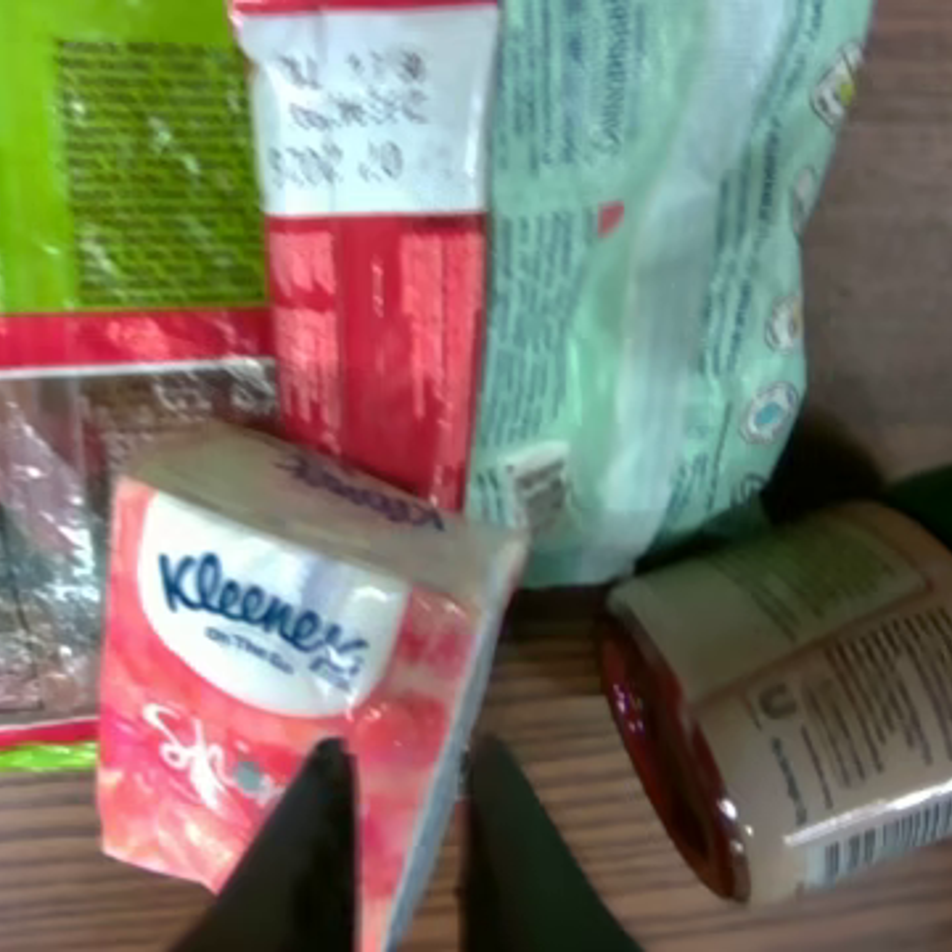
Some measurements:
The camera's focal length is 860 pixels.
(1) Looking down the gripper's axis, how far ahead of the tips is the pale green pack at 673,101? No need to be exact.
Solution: Moving straight along its axis, the tool tip reaches the level of the pale green pack at 673,101 after 6 centimeters.
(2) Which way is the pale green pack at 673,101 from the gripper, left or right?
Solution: With the gripper as reference, the pale green pack at 673,101 sits to the right.
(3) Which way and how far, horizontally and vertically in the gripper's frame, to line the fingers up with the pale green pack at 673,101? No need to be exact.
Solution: The in-plane displacement from the gripper axis to the pale green pack at 673,101 amounts to 4 centimeters to the right and 7 centimeters up.
